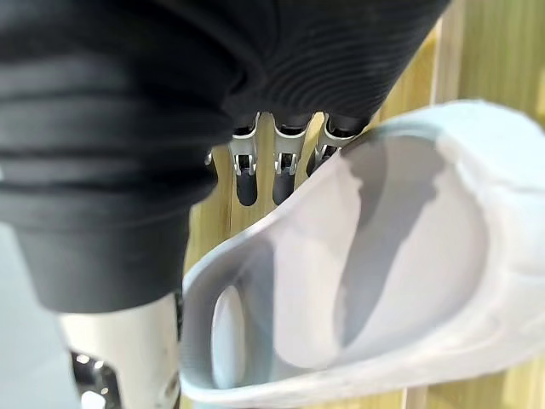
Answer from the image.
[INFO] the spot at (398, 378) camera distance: 11.3 centimetres
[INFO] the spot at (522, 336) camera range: 9.3 centimetres
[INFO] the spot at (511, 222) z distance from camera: 8.7 centimetres
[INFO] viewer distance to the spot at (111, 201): 4.4 centimetres
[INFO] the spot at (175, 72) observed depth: 4.2 centimetres
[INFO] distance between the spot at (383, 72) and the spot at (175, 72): 5.7 centimetres
